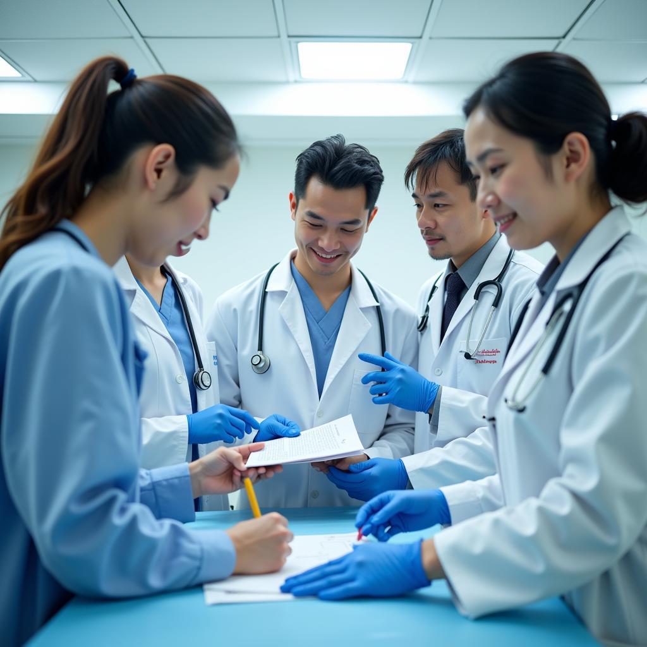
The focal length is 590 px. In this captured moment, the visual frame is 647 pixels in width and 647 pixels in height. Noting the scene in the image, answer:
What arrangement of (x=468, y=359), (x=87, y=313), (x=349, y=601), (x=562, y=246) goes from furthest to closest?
(x=468, y=359) → (x=562, y=246) → (x=349, y=601) → (x=87, y=313)

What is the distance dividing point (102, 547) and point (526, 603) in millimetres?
608

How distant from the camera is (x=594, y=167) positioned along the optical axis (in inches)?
41.5

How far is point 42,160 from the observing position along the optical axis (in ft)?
3.20

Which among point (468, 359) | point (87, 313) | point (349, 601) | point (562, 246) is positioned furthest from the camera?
point (468, 359)

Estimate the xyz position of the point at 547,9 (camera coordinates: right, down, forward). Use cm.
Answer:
(104, -145, 275)

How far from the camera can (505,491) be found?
1.09 metres

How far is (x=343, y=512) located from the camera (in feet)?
5.06

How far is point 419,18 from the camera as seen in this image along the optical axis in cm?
283

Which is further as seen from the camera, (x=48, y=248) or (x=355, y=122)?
(x=355, y=122)

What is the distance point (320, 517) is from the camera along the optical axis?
1488 millimetres

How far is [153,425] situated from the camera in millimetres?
1574

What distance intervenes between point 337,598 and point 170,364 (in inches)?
38.2

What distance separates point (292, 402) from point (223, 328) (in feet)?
1.11

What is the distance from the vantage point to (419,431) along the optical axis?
6.14 ft

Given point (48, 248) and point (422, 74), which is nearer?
point (48, 248)

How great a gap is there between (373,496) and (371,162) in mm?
992

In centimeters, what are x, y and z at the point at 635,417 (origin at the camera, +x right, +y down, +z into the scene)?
(44, 13, 83)

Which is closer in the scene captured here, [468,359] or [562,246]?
[562,246]

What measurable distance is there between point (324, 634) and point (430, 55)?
122 inches

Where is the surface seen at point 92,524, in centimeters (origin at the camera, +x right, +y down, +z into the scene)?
(-31, 27, 79)

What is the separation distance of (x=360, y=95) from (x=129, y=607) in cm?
329

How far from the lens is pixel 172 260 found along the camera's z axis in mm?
4285
